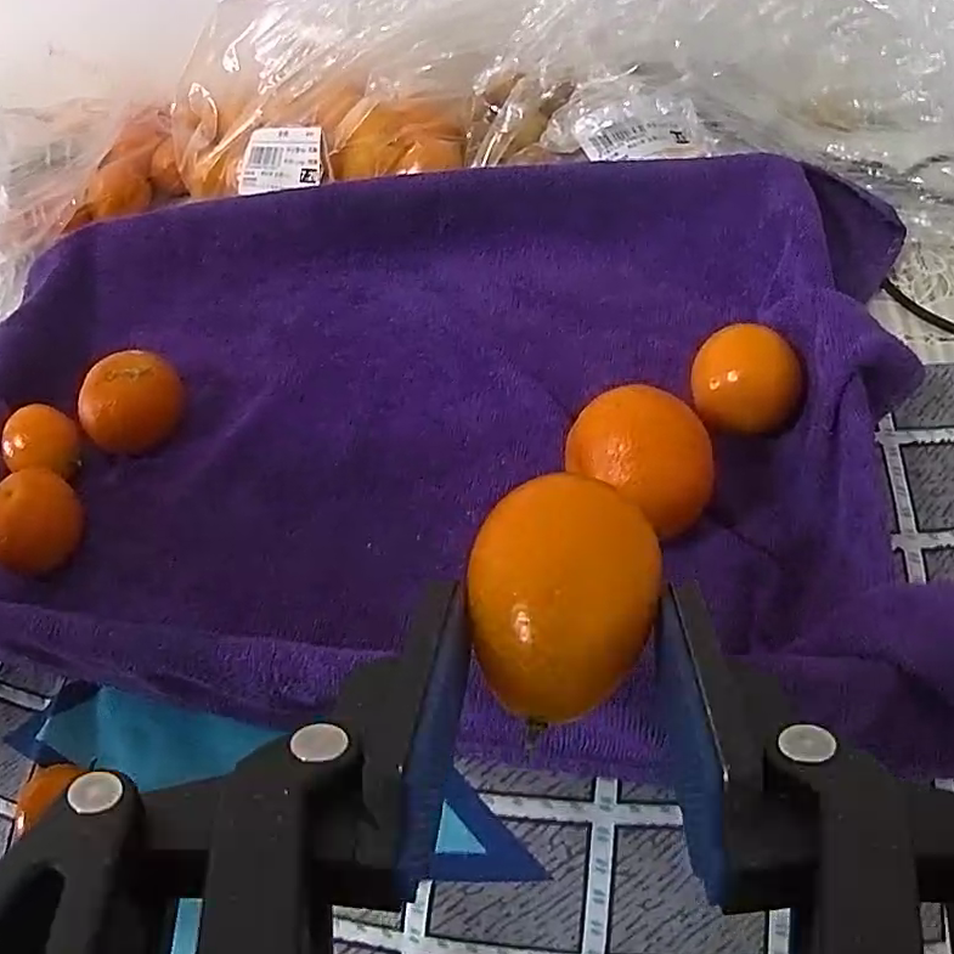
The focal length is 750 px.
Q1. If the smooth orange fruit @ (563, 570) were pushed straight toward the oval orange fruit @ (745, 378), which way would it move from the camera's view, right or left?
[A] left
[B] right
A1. [B]

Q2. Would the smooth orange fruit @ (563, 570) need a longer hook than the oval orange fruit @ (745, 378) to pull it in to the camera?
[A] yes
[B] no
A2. [B]

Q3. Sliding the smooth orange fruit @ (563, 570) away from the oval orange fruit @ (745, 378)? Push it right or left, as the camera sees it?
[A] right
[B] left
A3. [B]

